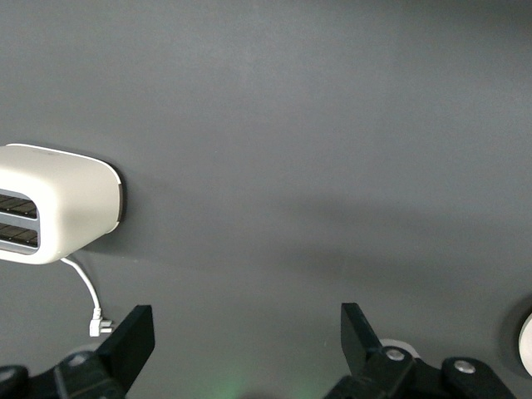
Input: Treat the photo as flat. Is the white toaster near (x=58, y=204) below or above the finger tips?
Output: Above.
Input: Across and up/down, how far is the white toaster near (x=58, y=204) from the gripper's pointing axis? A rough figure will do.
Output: Left by 0.26 metres / up by 0.04 metres.
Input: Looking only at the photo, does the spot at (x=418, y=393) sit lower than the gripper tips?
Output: Yes.
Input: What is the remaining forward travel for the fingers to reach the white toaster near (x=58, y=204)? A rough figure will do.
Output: 0.25 metres.
